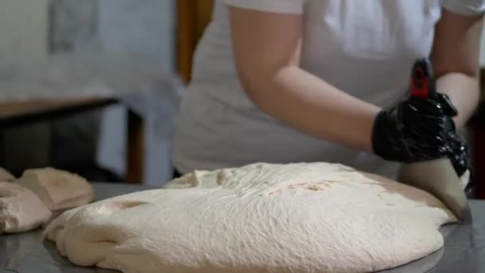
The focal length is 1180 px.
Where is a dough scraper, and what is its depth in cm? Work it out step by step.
Location: (434, 168)
Edges: (415, 63), (461, 221)
Span in pixels = sqrt((461 - 415)**2 + (221 - 63)**2) = 165 px
Physical span ~ 23.6 cm
Depth = focal length * physical span / span in pixels = 1180 * 23.6 / 165 = 168.8 cm
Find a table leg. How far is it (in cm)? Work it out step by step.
Location: (135, 148)
Edges: (135, 113), (135, 183)
Span in pixels = 183 - 113 = 70 px
Physical span ~ 21.3 cm
Depth = focal length * physical span / span in pixels = 1180 * 21.3 / 70 = 359.1 cm
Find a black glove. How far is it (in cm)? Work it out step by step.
Location: (415, 130)
Edges: (372, 143), (456, 113)
Span in pixels = sqrt((456 - 372)**2 + (143 - 113)**2) = 89 px
Physical span ~ 12.7 cm
Depth = focal length * physical span / span in pixels = 1180 * 12.7 / 89 = 168.4 cm
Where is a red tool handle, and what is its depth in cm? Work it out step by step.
Location: (422, 79)
Edges: (422, 97), (423, 58)
Span in pixels = sqrt((423 - 422)**2 + (97 - 58)**2) = 39 px
Physical span ~ 5.5 cm
Depth = focal length * physical span / span in pixels = 1180 * 5.5 / 39 = 166.4 cm
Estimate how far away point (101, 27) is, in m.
4.142
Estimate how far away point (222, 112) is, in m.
2.011
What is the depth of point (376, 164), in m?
1.985
